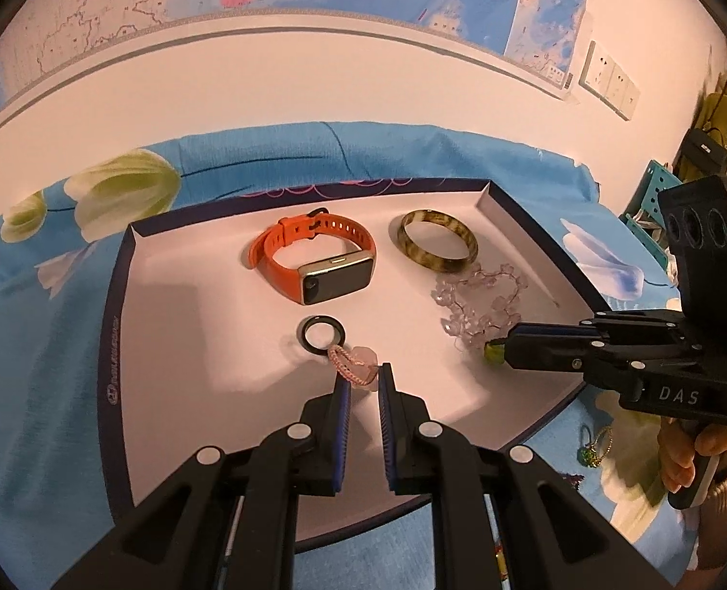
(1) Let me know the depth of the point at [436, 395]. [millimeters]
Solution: Roughly 139 millimeters from the viewpoint.
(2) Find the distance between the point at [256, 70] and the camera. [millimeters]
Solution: About 184 millimeters.
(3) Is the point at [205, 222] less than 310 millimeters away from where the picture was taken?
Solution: Yes.
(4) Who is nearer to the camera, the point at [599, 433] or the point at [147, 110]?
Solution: Closer: the point at [599, 433]
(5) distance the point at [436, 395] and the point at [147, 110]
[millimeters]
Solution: Somewhere around 303 millimeters.
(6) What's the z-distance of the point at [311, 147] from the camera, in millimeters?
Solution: About 238 millimeters from the camera.
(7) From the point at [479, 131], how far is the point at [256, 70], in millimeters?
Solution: The distance is about 265 millimeters.
